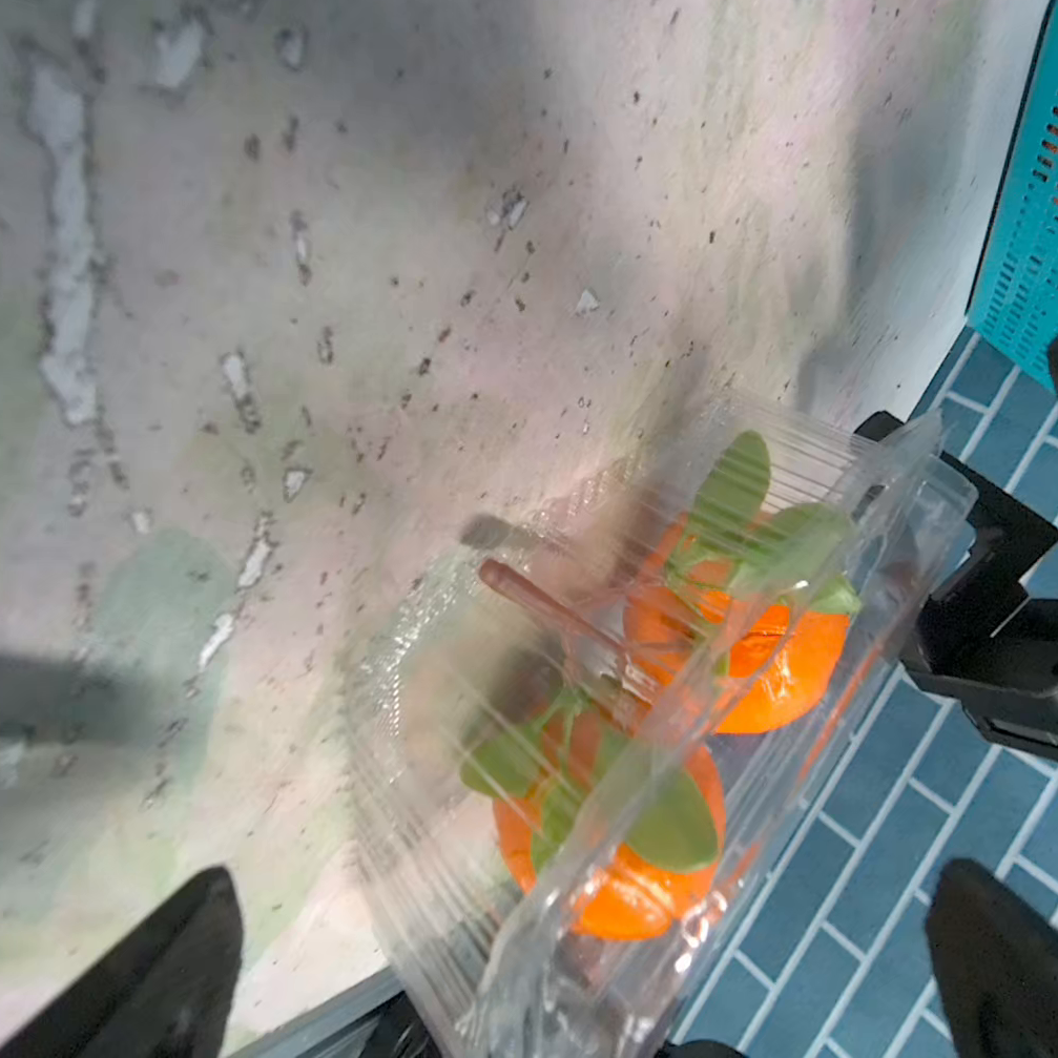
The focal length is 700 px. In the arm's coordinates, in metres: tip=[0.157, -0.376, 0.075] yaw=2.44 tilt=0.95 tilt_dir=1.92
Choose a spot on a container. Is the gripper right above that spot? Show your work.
Container: pixel (429, 671)
Spot straight below the gripper: (319, 606)
Gap right in the picture ~ 0.010 m
Gap up in the picture ~ -0.030 m
Picture right, in the arm's axes = (cos(yaw), sin(yaw)) = (cos(2.44), sin(2.44)) = (-0.764, 0.645)
Picture up, in the arm's axes = (-sin(yaw), cos(yaw)) = (-0.645, -0.764)
Move = gap right * picture right + gap up * picture up = 0.010 * (-0.764, 0.645) + (-0.030) * (-0.645, -0.764) = (0.012, 0.029) m
Goal = tip + move = (0.157, -0.376) + (0.012, 0.029) = (0.169, -0.347) m
Distance to move = sqrt(0.012**2 + 0.029**2) = 0.031 m
Lined up (within 0.02 m)? 0.031 >= 0.02, so no
